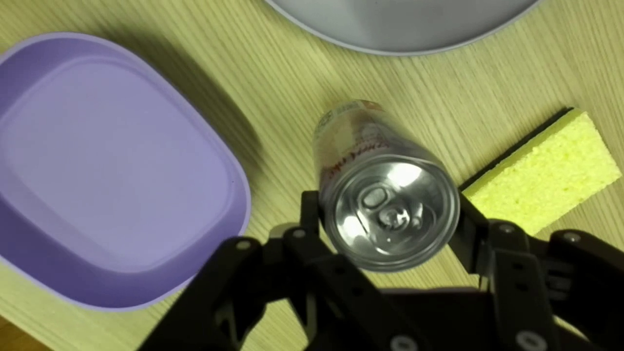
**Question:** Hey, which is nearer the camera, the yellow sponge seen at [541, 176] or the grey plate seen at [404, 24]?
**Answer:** grey plate

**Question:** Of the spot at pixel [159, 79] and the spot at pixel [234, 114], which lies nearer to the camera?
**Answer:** spot at pixel [159, 79]

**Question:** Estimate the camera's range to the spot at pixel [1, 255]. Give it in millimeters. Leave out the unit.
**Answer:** 249

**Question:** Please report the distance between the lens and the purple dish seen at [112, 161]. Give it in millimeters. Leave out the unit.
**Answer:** 261

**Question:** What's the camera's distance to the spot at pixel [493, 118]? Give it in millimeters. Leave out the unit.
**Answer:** 272

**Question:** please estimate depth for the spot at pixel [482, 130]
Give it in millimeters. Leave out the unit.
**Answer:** 275

